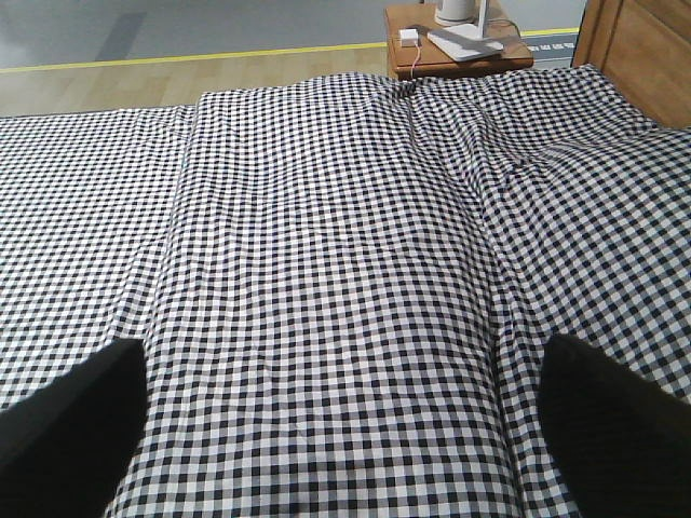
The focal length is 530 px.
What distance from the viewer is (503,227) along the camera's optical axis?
0.916m

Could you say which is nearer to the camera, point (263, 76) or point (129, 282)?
point (129, 282)

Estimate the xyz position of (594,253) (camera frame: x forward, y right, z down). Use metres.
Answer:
(0.788, 0.359, 0.013)

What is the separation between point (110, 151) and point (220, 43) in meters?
1.890

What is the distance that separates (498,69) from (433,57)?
0.186m

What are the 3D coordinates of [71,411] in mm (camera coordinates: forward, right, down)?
(88, -45, 27)

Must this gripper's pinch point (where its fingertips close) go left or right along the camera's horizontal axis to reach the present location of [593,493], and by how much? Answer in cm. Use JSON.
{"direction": "right", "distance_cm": 4.5}

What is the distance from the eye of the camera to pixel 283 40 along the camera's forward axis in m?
2.938

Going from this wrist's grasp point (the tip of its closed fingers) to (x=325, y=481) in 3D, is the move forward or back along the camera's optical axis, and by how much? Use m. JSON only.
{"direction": "forward", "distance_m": 0.465}

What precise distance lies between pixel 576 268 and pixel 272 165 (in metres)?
0.595

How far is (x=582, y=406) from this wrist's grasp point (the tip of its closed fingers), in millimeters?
48

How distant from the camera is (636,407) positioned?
9.0 cm

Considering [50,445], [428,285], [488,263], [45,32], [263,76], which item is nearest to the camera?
[50,445]

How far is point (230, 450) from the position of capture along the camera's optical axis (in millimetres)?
621

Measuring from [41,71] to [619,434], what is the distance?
128.51 inches

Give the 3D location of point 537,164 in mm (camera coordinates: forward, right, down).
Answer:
(990, 347, -147)

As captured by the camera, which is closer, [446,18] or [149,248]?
[149,248]

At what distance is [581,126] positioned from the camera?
116.9 centimetres

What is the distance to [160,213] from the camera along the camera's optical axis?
1.084 metres

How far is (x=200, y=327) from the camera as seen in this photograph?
2.522 feet

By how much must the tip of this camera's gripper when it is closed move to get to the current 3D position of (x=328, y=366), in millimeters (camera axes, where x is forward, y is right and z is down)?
(574, -26, 129)

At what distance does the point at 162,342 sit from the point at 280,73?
209.6 cm

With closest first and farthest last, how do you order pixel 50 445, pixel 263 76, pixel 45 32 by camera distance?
pixel 50 445
pixel 263 76
pixel 45 32

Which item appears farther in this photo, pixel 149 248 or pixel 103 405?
pixel 149 248

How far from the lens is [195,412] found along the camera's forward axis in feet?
2.169

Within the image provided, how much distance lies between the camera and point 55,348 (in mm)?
847

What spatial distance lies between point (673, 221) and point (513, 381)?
31.4 cm
